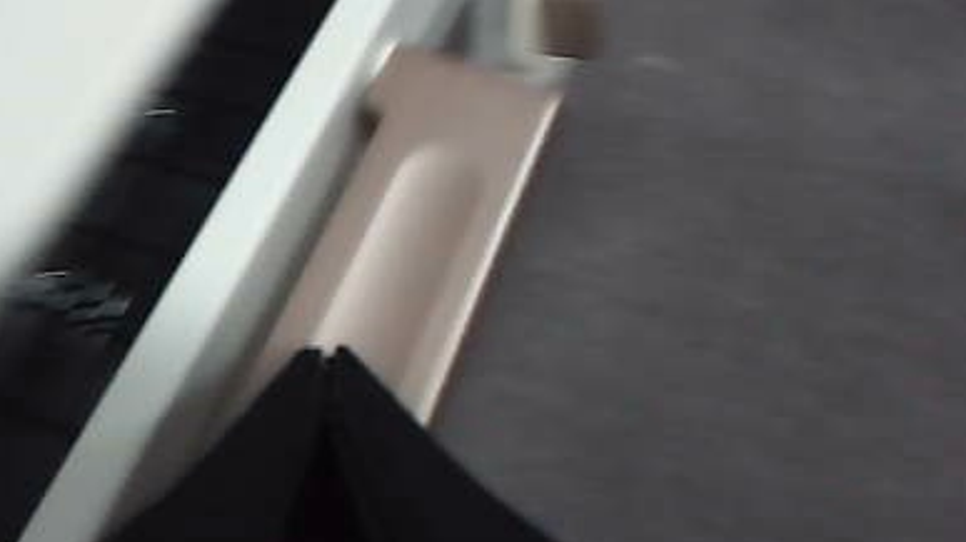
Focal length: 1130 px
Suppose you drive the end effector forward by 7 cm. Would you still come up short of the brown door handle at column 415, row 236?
No

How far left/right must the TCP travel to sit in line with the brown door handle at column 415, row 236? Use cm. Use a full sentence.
Relative to the jaws, the side-to-side position of the brown door handle at column 415, row 236 is 1.1 cm to the right.

